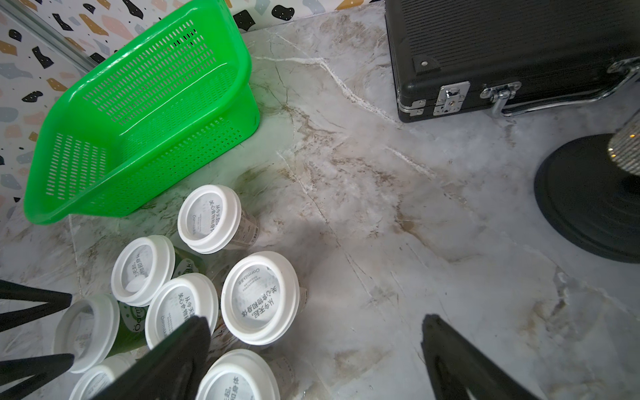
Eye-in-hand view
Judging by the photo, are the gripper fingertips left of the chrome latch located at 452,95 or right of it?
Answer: Left
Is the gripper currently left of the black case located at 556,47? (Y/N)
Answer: Y
